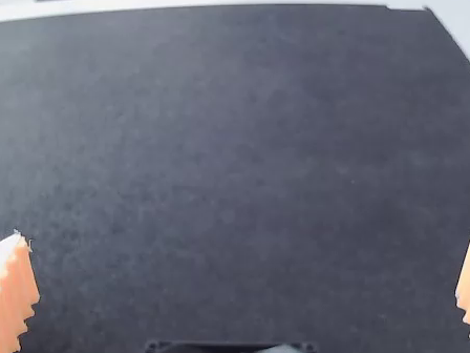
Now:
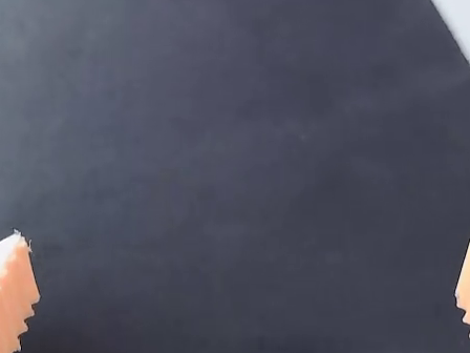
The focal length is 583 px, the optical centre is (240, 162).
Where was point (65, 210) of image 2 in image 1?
[99, 201]
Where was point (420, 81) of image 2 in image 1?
out of view
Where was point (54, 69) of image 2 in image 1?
[118, 98]
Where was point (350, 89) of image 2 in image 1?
[409, 150]
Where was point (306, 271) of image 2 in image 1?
[344, 285]
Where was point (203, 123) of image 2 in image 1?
[258, 156]
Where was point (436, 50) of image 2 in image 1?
out of view
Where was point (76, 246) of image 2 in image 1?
[101, 231]
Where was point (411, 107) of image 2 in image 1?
[467, 170]
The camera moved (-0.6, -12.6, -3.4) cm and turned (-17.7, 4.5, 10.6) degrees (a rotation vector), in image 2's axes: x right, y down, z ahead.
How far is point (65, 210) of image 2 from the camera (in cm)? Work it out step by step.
In image 1: (99, 201)
Lens distortion: too large to triangulate
Estimated depth: about 48.3 cm
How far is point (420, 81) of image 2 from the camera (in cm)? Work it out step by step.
In image 1: out of view, so can't triangulate
Estimated depth: about 53.2 cm
